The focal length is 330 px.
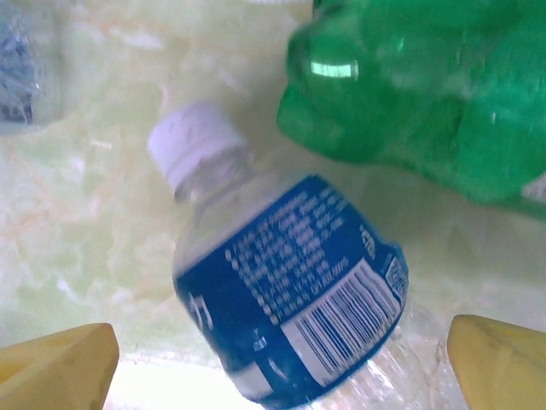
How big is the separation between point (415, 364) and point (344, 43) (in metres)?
0.124

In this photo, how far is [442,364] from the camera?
13.2cm

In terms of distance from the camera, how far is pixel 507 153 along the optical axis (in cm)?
7.7

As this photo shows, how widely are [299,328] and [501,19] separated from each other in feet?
0.266

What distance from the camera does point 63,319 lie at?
17.0cm

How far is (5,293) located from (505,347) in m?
0.223

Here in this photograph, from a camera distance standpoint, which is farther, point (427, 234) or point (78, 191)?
point (78, 191)

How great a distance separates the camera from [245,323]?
0.080m

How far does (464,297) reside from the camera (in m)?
0.130

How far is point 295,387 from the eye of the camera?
0.255 ft

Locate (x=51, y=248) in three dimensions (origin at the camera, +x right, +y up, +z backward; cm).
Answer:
(-11.6, -2.3, -17.1)

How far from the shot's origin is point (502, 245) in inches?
5.00

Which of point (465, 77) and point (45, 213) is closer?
point (465, 77)

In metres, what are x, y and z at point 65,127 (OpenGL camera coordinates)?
(-0.108, 0.040, -0.168)

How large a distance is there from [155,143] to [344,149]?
6.1cm

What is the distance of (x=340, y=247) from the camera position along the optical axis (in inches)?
3.18

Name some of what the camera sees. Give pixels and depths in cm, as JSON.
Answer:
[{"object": "green bottle", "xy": [426, 95], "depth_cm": 7.5}, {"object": "blue-labelled bottle", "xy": [286, 299], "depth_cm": 7.9}]

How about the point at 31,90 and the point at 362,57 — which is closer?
the point at 362,57
